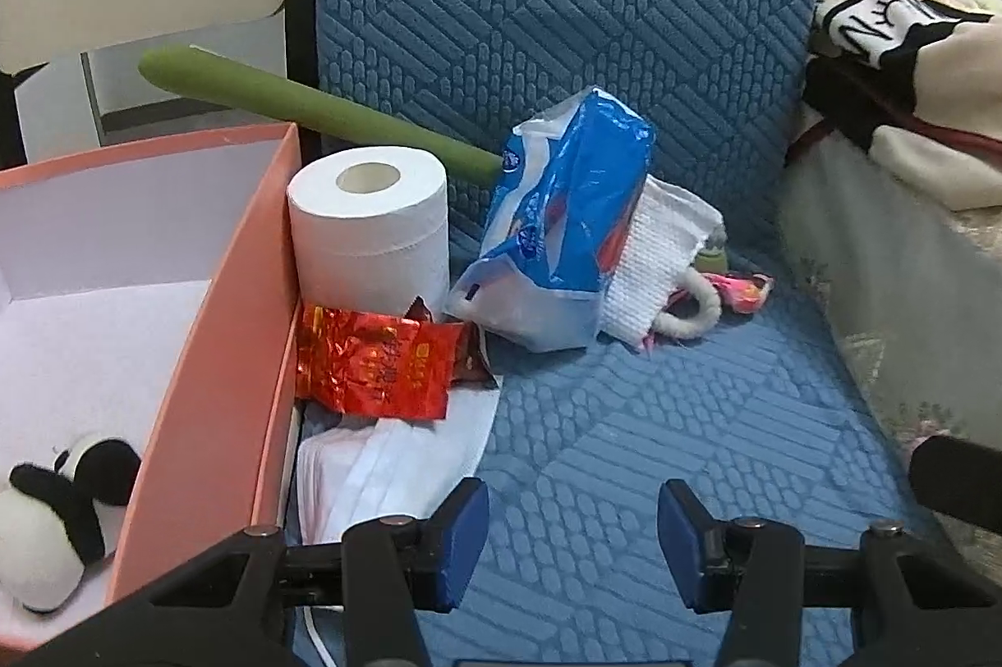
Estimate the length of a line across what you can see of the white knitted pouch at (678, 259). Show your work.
Real size ≈ 10.5 cm
Opposite edges: (648, 346), (700, 199)
Size in pixels = √((700 - 648)² + (346 - 199)²) = 156 px
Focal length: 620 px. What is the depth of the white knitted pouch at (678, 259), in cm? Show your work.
Depth = focal length · real size / size in pixels = 620 · 10.5 / 156 = 41.7 cm
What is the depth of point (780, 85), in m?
0.428
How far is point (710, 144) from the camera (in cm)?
45.6
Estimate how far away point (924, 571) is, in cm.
8.0
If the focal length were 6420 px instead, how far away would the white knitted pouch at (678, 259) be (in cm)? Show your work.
Depth = focal length · real size / size in pixels = 6420 · 10.5 / 156 = 432.1 cm
